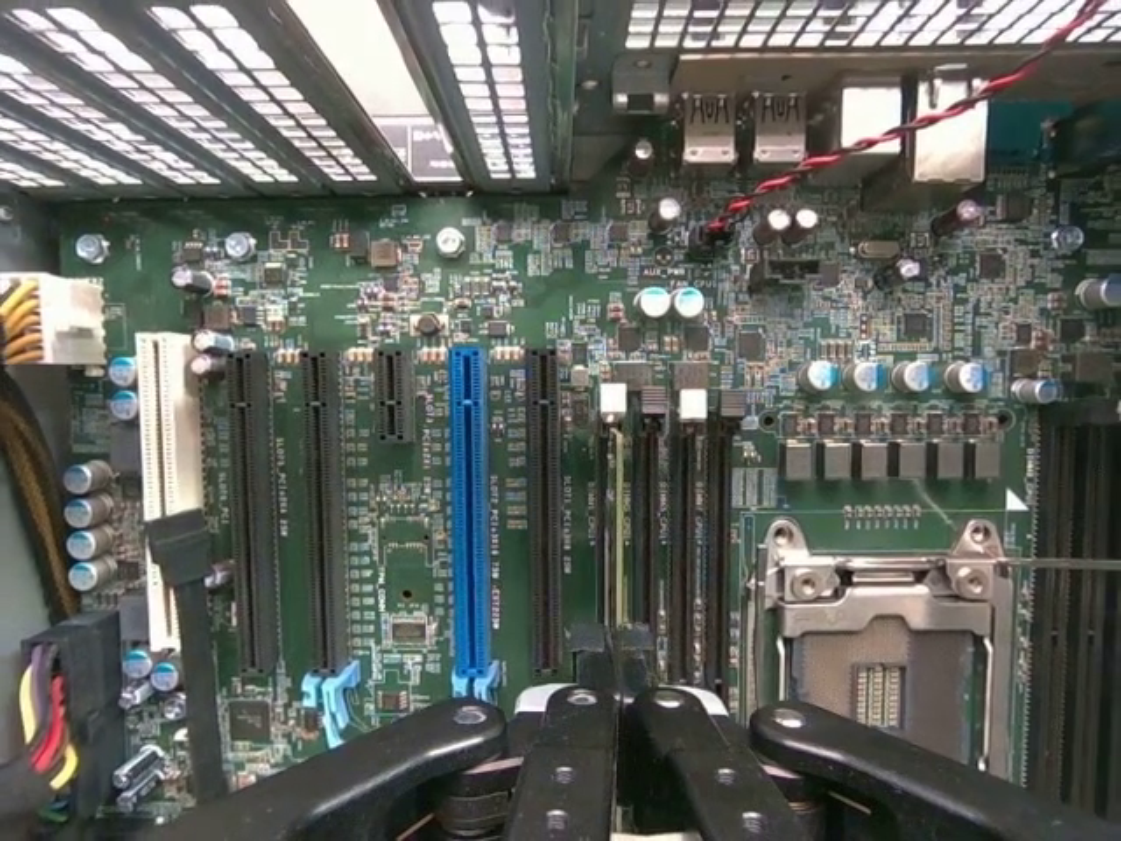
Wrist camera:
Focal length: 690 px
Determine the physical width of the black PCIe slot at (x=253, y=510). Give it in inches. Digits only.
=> 0.5
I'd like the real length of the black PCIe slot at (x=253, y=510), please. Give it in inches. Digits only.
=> 3.6
